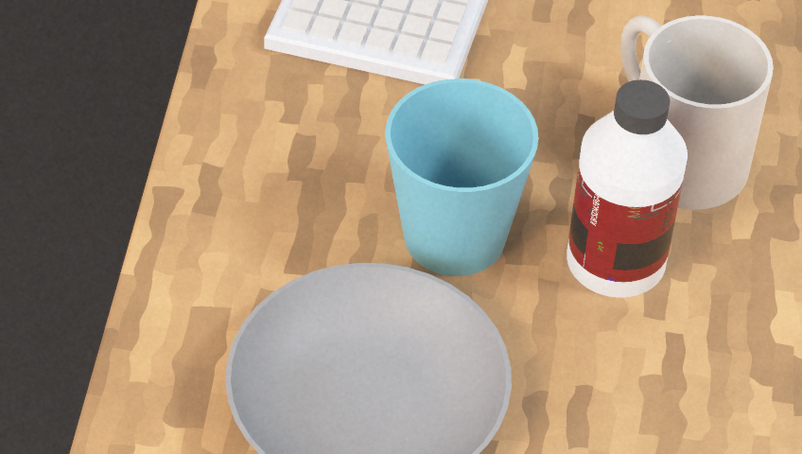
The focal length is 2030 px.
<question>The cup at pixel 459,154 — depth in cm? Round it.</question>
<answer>Roughly 124 cm.</answer>
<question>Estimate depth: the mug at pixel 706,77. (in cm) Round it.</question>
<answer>It's 128 cm away.</answer>
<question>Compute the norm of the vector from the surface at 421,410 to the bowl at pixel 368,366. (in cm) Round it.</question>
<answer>Approximately 4 cm.</answer>
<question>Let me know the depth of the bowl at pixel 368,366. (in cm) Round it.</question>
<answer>The camera is 118 cm from the bowl at pixel 368,366.</answer>
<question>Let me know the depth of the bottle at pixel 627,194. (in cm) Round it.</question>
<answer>Estimated at 115 cm.</answer>
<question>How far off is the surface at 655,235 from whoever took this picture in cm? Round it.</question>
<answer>About 118 cm.</answer>
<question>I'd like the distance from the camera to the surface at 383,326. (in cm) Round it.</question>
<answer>It's 119 cm away.</answer>
